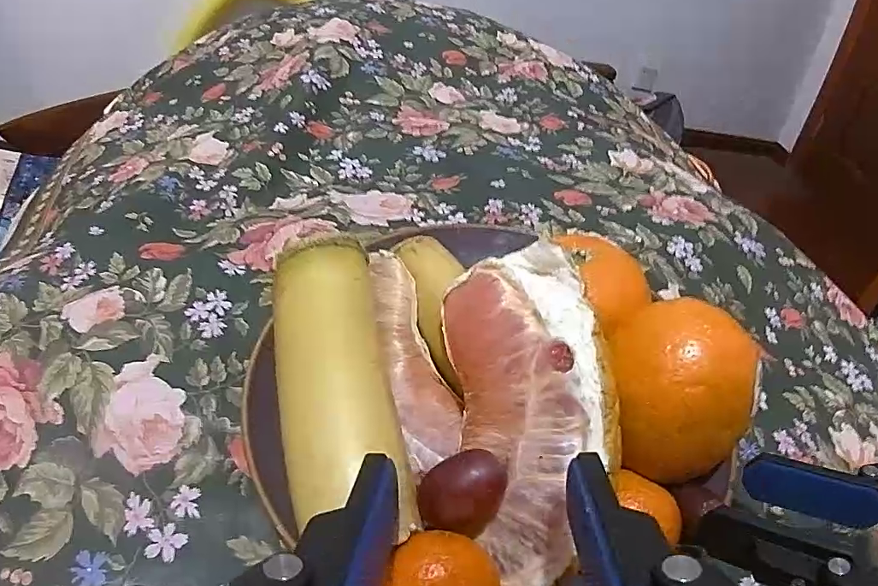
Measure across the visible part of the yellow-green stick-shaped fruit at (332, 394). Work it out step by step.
True span: about 3.4 cm
Endpoints: (278, 406), (389, 383)
Span in the image = sqrt((389 - 278)^2 + (406 - 383)^2) = 113 px
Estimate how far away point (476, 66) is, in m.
0.508
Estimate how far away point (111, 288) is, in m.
0.204
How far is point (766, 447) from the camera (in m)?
0.216
